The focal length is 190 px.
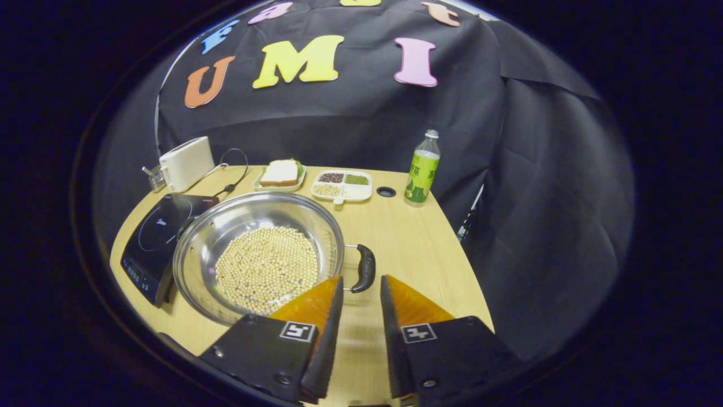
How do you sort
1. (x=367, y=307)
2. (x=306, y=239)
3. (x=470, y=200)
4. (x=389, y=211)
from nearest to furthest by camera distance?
1. (x=367, y=307)
2. (x=306, y=239)
3. (x=389, y=211)
4. (x=470, y=200)

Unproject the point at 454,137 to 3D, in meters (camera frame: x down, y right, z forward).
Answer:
(-0.348, 0.401, 0.660)

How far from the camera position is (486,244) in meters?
0.702

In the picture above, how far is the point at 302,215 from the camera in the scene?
31.5 cm

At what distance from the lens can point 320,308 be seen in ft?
0.303

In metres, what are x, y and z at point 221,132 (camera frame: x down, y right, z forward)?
(-0.392, -0.644, 0.578)

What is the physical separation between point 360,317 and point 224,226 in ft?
1.001

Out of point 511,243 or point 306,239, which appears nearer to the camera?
point 306,239

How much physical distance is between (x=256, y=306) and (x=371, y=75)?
2.746 ft

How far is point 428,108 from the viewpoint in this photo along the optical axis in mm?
604

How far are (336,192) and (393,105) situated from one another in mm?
472

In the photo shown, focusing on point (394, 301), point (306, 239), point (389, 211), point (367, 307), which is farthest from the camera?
point (389, 211)

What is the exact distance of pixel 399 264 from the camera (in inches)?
11.97

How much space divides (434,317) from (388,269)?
0.728 ft

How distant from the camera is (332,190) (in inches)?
18.72

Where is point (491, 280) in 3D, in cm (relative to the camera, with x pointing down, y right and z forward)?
(37.7, 59.0, 61.7)

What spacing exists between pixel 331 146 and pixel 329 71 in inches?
14.69

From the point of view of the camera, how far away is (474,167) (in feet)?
2.377

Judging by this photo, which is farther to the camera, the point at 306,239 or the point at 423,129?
the point at 423,129

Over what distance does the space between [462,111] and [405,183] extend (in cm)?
47.7

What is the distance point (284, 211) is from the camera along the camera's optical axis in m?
0.325

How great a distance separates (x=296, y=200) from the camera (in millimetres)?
313

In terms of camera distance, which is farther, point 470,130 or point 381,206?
point 470,130
